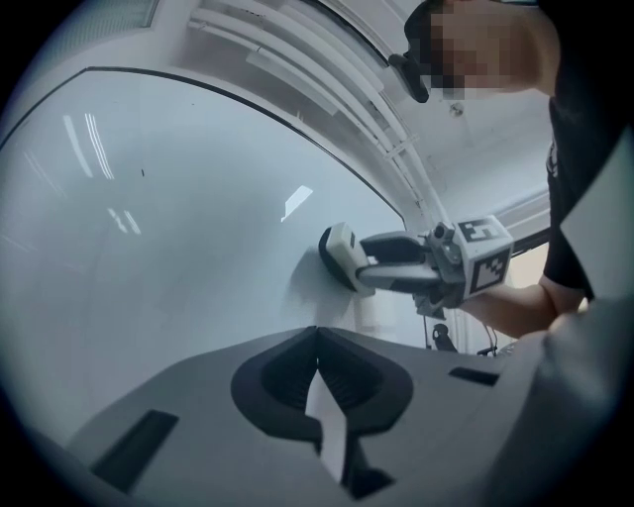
- How far away from the viewer does the surface at (332,132) sit? Roughly is fine. Spell it out.
- four feet
- i need the depth for the surface at (444,190)
Roughly is fine. Spell it out.
- six feet
- So how far away from us is the surface at (419,129) in this picture? Roughly is fine. Spell it out.
- five feet
- What is the distance between the camera and the surface at (447,200)? Roughly is fine. Spell it out.
- six feet
- Is the surface at (415,328) located more distant from the camera compared to the eraser at (340,256)? Yes or no?
- yes
